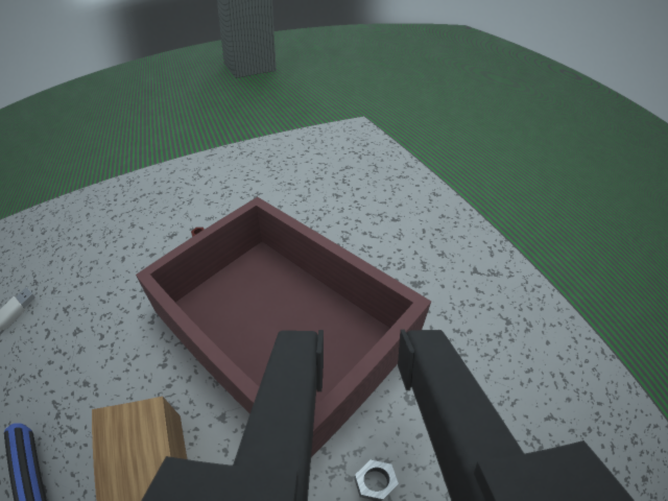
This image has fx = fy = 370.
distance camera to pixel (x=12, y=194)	155 cm
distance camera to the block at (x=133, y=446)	12 cm
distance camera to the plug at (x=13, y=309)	19 cm
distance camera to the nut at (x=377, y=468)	14 cm
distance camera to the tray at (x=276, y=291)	21 cm
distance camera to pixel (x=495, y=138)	191 cm
